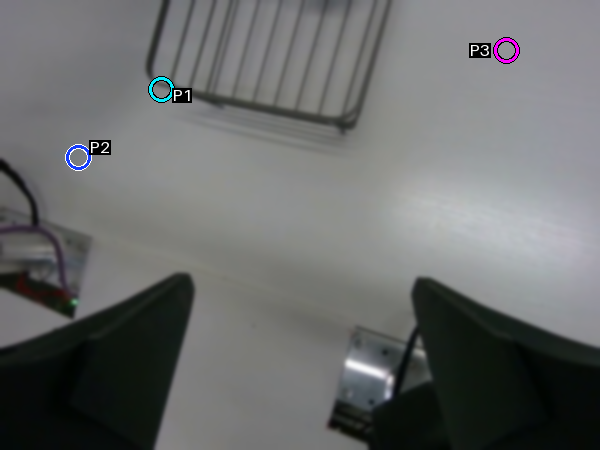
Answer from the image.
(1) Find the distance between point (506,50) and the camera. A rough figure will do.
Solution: Approximately 408 millimeters.
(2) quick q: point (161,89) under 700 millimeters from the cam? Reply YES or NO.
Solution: YES.
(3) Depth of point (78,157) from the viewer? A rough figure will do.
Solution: Approximately 572 millimeters.
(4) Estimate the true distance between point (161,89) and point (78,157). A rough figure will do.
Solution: Approximately 177 millimeters.
